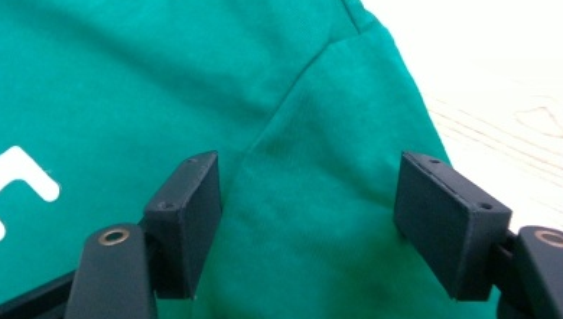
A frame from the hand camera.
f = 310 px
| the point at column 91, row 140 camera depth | 127mm. |
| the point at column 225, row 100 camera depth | 130mm. |
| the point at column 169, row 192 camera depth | 77mm. |
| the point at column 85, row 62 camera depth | 138mm. |
